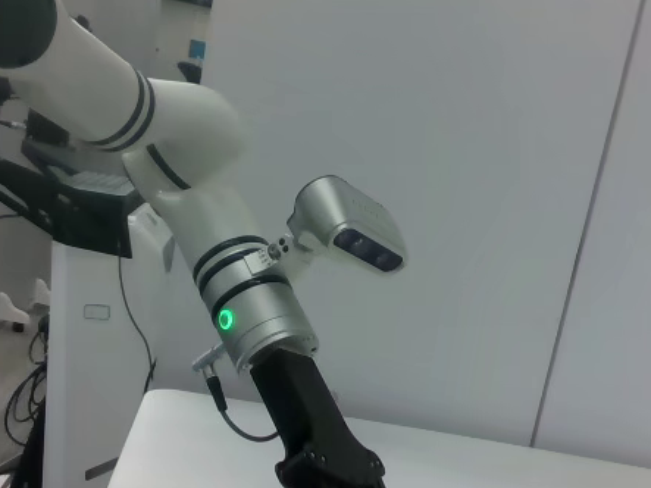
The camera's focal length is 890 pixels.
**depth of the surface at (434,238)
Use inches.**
33.7

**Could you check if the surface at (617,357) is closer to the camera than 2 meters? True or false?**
True

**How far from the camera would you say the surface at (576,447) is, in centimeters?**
89.7

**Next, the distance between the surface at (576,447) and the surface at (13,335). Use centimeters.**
279.5

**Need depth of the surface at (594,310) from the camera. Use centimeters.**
86.9

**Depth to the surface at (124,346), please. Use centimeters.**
167.5

